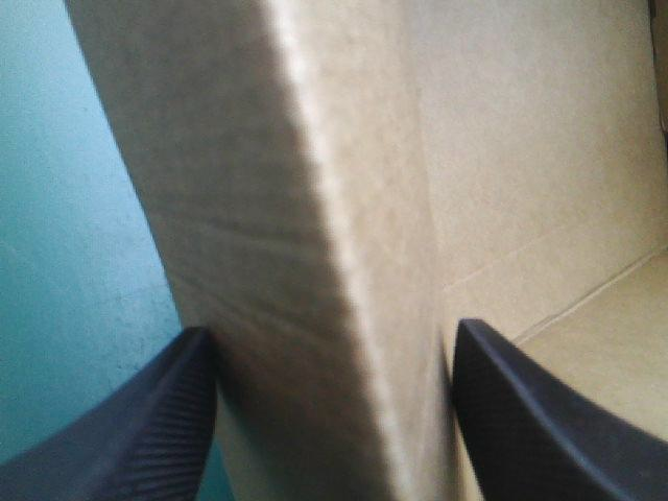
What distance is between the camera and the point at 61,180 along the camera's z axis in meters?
0.371

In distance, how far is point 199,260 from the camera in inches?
4.24

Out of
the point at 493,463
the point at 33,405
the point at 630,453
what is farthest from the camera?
the point at 33,405

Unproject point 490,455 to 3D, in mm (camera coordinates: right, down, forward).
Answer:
(30, 44, 98)

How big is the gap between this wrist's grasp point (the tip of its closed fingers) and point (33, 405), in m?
0.283

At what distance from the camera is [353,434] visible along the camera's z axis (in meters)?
0.081

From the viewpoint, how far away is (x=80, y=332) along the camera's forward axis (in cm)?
34.0

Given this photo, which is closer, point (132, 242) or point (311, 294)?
point (311, 294)

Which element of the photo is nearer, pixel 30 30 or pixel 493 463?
pixel 493 463

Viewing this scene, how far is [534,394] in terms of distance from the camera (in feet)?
0.276

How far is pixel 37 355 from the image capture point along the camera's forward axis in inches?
13.01

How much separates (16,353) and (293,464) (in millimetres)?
295

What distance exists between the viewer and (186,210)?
0.345 ft

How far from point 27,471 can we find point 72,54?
411mm

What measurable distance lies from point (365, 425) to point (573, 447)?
0.093 ft

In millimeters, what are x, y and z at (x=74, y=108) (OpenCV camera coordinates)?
(-192, -88, 391)

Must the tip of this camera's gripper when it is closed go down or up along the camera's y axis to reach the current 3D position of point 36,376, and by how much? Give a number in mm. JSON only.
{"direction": "down", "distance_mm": 63}

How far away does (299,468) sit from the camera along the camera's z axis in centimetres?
10.3

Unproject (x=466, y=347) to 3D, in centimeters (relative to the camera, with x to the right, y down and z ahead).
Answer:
(2.8, 2.6, 10.8)

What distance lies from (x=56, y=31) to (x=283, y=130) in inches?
16.60

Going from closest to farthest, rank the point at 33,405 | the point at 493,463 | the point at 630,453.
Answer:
the point at 630,453 → the point at 493,463 → the point at 33,405

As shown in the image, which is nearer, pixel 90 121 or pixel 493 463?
pixel 493 463

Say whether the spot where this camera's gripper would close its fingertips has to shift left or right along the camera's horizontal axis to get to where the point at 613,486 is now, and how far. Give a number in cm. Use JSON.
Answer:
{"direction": "right", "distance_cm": 3.0}

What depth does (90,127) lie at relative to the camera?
1.275ft

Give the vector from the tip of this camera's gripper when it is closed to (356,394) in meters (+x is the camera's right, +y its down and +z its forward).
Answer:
(0.002, -0.006, -0.043)
